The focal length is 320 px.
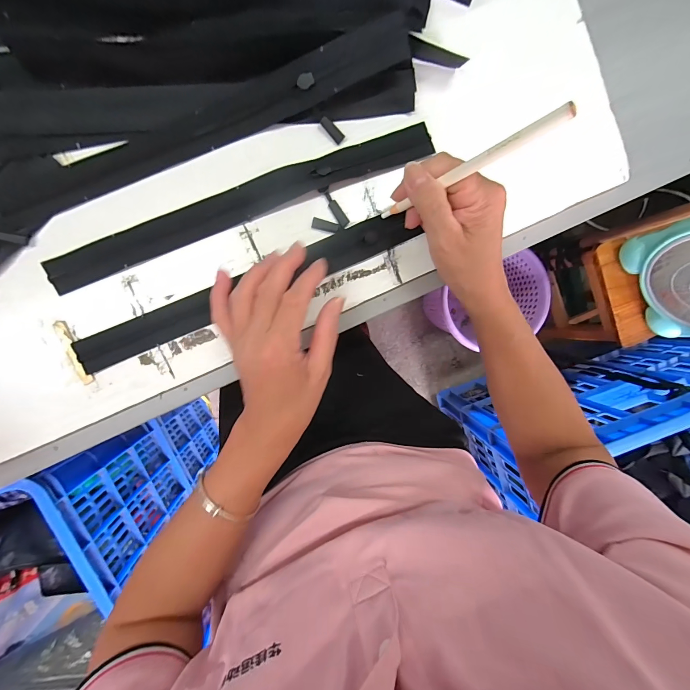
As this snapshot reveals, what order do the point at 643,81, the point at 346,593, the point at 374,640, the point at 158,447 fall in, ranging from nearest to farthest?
the point at 374,640 < the point at 346,593 < the point at 643,81 < the point at 158,447

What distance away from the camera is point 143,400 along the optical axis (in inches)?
11.66

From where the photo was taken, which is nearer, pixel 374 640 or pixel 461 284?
pixel 374 640

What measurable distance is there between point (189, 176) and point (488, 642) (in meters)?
0.391

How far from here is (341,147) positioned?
0.287m

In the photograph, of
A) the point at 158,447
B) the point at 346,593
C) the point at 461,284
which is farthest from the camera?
the point at 158,447

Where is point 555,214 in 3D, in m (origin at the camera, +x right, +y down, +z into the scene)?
(0.213, -0.132, 0.324)

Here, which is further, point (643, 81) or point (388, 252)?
point (643, 81)

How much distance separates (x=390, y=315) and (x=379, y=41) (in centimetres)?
80.8

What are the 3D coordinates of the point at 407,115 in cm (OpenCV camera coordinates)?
(5.6, -20.8, 29.0)

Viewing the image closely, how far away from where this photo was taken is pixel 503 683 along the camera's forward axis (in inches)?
6.27

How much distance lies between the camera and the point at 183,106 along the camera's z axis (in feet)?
0.864

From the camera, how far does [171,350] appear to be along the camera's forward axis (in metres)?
0.292

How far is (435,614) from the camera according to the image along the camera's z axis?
0.196 metres

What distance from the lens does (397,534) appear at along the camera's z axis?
0.252 meters

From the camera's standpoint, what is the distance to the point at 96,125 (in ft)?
0.872

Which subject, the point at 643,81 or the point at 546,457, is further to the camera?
the point at 643,81

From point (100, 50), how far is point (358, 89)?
0.695 ft

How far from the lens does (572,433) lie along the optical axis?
0.313 meters

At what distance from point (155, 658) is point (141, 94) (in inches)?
16.84

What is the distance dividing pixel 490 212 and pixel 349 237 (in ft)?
0.386

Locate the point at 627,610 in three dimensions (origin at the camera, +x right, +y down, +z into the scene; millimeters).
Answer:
(141, 133, 160)

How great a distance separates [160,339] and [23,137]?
0.191 m
